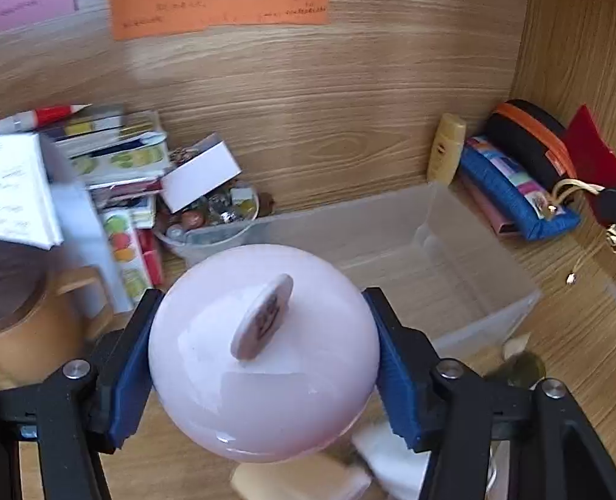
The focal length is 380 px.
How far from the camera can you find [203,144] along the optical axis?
1.125 ft

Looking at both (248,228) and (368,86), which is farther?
(368,86)

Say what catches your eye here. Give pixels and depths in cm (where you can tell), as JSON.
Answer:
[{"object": "clear plastic bin", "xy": [387, 258]}, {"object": "brown mug", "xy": [4, 319], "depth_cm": 17.1}, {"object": "round pink jar", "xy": [259, 367], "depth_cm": 7.9}]

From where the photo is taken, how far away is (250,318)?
0.249 ft

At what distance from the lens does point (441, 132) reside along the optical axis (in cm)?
44.3

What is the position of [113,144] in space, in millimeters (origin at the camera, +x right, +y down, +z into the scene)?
(-154, -82, 260)

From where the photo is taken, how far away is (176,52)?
0.291 metres

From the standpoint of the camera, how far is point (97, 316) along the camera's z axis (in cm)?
27.2

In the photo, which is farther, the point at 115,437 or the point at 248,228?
the point at 248,228

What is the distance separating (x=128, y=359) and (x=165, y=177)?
25.2 centimetres

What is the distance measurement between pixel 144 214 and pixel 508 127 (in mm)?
447

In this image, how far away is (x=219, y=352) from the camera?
0.262 feet

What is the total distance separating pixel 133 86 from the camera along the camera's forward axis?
29.6 centimetres

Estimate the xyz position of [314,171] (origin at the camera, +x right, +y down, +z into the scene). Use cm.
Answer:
(0.9, -9.4, 44.6)

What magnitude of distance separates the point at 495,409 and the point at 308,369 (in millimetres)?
44

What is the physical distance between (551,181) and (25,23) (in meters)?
0.589

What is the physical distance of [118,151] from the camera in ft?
0.851

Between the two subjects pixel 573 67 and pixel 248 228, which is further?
pixel 573 67
